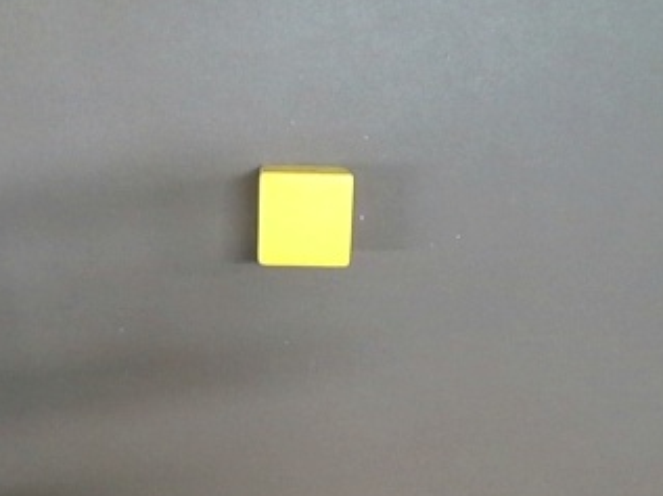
Give your best guess for how wide the block is. Roughly is fine. Use a full sentence. Answer: Side to side, the width of the block is about 0.05 meters.
What is the depth value of the block? Roughly is fine. Use a full sentence. Answer: The camera sees the block at a depth of 0.43 meters.
